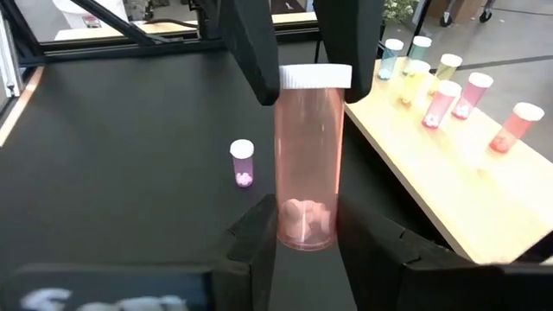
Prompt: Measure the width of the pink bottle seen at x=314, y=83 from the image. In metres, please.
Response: Roughly 0.022m.

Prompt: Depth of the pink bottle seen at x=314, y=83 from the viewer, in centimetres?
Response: It's about 8.2cm away.

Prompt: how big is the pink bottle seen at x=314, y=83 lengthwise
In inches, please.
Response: I make the pink bottle seen at x=314, y=83 about 2.4in.

